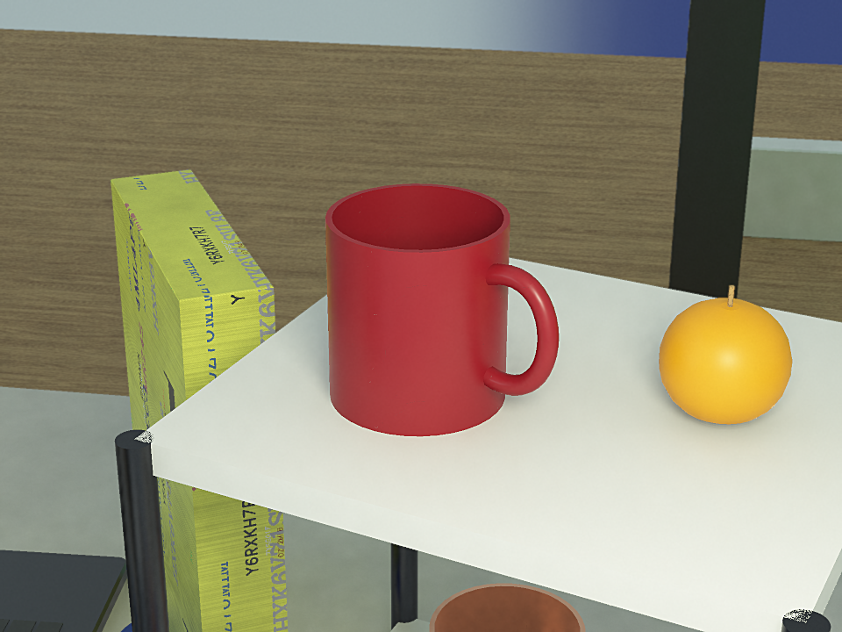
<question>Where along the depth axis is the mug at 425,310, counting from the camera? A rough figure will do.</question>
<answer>About 72 centimetres</answer>
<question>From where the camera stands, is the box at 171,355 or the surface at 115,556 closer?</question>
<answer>The box at 171,355</answer>
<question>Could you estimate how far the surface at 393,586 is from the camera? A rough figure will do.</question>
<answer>About 107 centimetres</answer>
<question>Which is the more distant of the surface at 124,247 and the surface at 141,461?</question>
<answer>The surface at 124,247</answer>
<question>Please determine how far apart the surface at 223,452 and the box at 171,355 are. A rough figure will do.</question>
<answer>About 19 centimetres</answer>
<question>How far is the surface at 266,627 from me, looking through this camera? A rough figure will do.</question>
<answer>About 97 centimetres</answer>
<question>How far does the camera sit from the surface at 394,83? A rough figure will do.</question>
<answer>About 493 centimetres</answer>
